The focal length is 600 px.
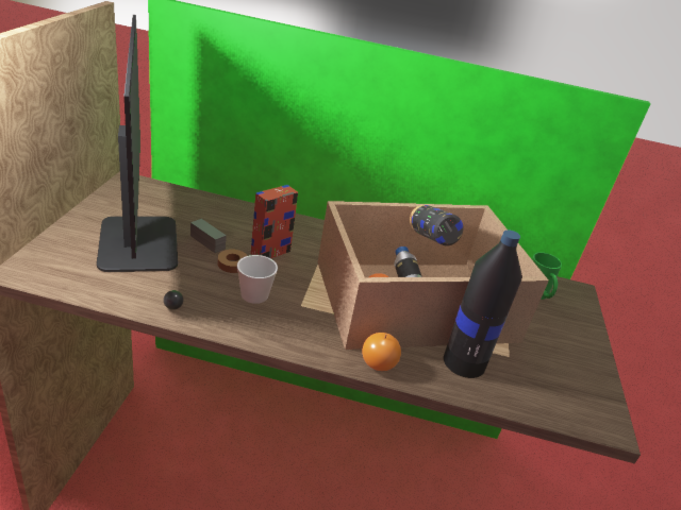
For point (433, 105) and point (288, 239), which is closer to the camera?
point (288, 239)

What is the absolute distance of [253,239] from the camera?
1.389 metres

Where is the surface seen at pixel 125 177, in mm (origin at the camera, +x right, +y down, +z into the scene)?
(-452, -162, 1252)

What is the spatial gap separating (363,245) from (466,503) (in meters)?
1.058

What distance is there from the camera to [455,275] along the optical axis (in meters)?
1.472

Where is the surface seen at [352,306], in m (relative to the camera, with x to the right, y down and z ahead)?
(0.023, 0.099, 1.142)

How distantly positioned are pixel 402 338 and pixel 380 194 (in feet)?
2.182

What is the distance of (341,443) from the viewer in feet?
6.808

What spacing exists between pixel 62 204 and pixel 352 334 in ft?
2.543

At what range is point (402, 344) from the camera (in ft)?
4.007

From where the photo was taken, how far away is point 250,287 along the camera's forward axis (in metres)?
1.236

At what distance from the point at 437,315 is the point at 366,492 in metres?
0.988

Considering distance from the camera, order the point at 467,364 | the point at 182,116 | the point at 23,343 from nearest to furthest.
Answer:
the point at 467,364 → the point at 23,343 → the point at 182,116

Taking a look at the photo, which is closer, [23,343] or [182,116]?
[23,343]

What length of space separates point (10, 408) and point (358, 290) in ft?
2.997

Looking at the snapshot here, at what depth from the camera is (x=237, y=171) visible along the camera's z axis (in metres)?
1.834

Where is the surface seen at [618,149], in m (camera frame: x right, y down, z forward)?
(0.731, -0.278, 1.566)

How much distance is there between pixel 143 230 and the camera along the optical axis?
4.639 ft

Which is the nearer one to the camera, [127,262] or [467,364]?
[467,364]

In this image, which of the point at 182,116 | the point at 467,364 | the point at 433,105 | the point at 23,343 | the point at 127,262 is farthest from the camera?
the point at 182,116

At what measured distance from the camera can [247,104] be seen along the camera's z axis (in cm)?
171.3

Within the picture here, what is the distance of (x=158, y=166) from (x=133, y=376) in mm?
765

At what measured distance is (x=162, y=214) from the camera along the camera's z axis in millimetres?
1503
